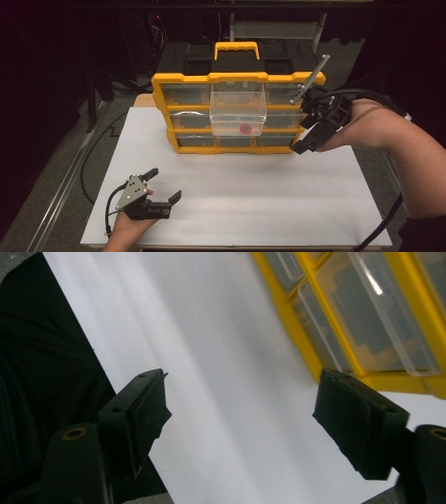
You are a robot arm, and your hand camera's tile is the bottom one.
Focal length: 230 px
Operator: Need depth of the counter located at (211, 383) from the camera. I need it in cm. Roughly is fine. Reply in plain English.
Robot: The camera is separated from the counter located at (211, 383) by 35 cm.
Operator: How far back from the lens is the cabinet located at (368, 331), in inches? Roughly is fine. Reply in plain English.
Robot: The cabinet located at (368, 331) lies at roughly 8 in from the camera.
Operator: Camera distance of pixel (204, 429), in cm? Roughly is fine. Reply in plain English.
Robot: Seen from the camera, pixel (204, 429) lies at a depth of 35 cm.
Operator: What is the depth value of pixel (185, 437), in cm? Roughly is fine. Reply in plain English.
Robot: From where the picture was taken, pixel (185, 437) is about 35 cm away.
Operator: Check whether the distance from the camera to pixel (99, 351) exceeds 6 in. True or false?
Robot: True
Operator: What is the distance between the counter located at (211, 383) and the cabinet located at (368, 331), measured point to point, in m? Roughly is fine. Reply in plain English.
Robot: A straight line from the counter located at (211, 383) to the cabinet located at (368, 331) would be 0.22 m long.
